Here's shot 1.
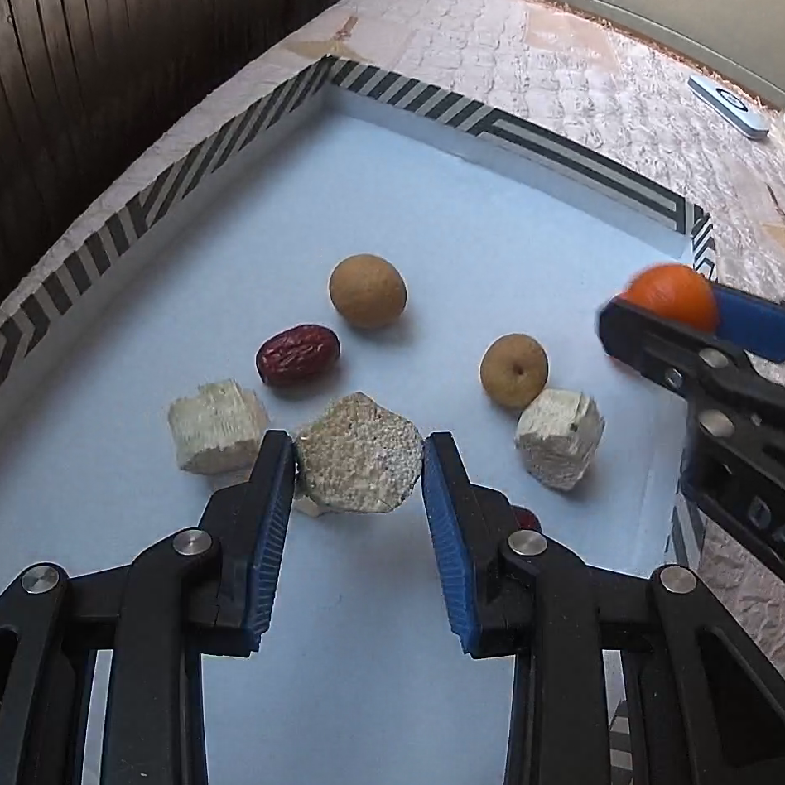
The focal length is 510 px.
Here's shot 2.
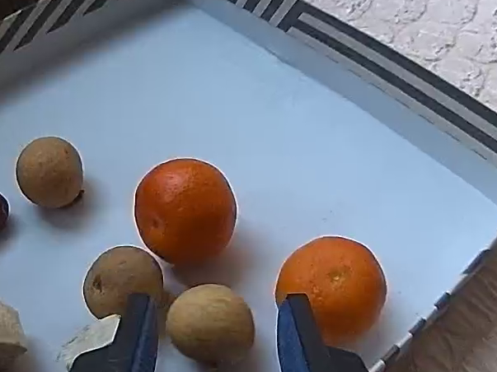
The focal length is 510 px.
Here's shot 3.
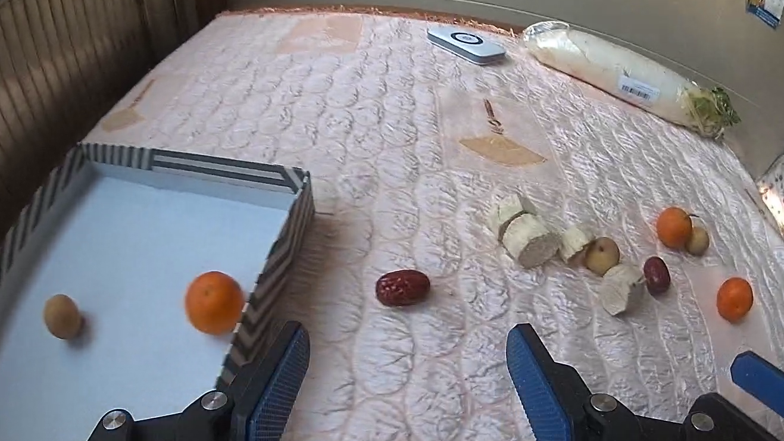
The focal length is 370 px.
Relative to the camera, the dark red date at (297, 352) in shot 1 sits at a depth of 7 inches.
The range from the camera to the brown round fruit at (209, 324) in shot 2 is 5 inches.
